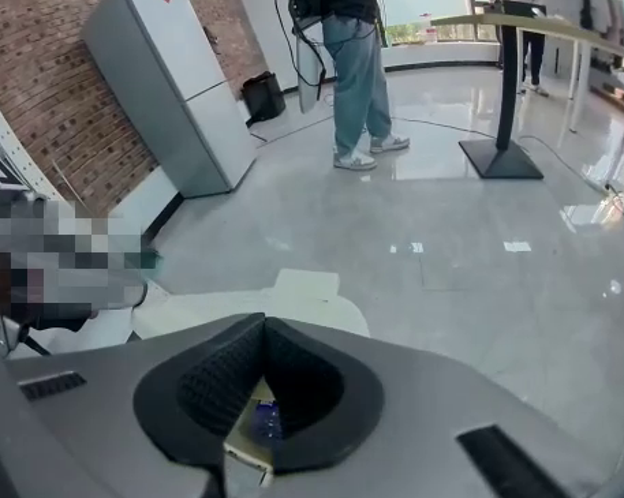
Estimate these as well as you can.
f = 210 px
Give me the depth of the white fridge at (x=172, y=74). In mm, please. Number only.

644

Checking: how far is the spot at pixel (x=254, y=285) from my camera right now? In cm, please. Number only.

81.7

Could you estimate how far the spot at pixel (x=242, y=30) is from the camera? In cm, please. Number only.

183.6

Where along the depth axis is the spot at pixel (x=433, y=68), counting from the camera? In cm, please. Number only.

225.2

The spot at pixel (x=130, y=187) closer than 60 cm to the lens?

nope

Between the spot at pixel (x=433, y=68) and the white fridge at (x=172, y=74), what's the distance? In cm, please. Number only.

352.2

